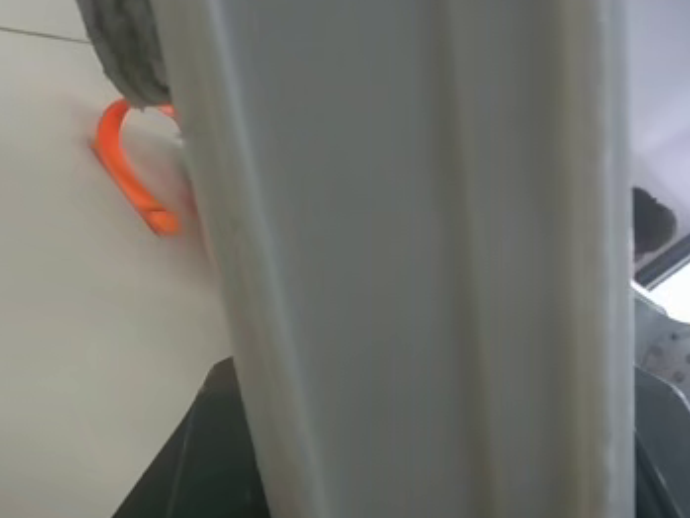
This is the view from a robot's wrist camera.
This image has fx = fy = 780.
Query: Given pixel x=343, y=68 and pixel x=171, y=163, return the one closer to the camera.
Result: Pixel x=343, y=68
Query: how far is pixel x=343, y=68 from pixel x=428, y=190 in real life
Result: 0.011 meters
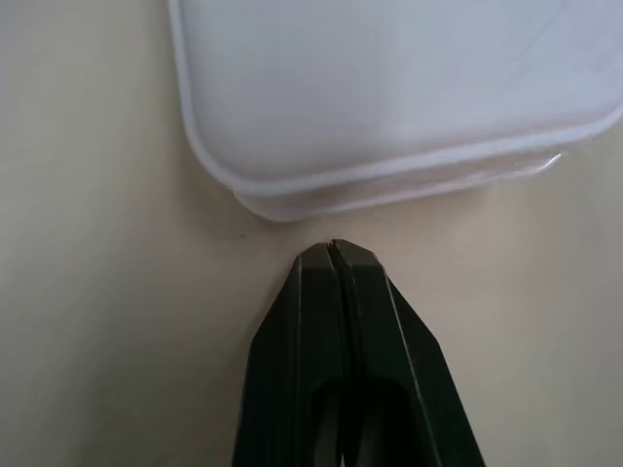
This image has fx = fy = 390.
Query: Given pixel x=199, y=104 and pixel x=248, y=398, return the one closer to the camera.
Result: Pixel x=248, y=398
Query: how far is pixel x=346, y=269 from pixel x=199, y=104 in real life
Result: 0.045 meters
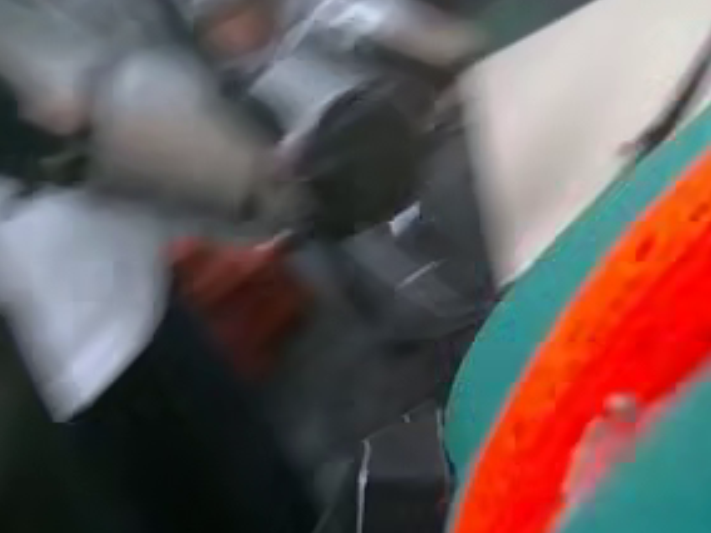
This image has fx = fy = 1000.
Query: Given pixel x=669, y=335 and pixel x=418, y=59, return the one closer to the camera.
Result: Pixel x=669, y=335
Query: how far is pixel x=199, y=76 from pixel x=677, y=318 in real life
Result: 0.346 meters
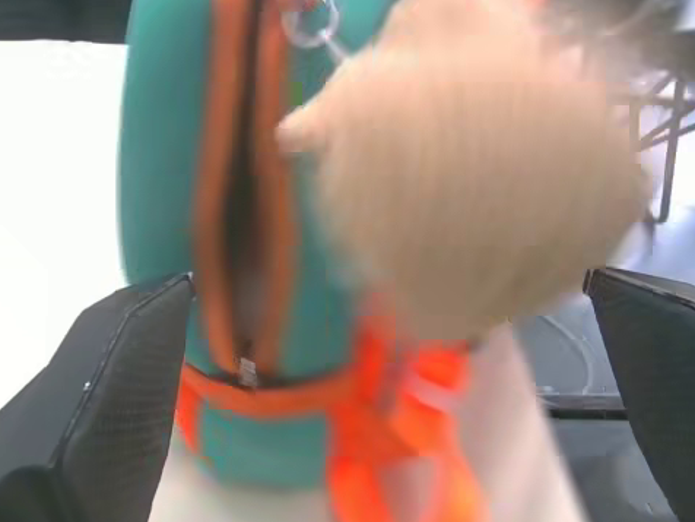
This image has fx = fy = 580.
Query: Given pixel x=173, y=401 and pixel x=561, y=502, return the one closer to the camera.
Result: Pixel x=173, y=401
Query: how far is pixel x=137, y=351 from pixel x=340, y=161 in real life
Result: 0.046 meters
